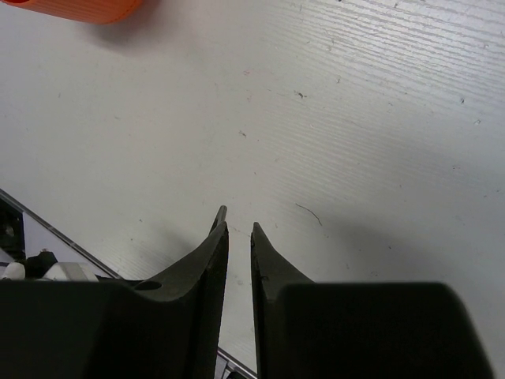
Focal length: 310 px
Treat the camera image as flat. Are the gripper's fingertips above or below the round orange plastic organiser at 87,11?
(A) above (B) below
(B) below
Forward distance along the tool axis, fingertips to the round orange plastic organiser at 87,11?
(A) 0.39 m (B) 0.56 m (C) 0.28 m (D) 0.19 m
(D) 0.19 m
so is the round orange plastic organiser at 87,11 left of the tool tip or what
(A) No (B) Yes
(B) Yes
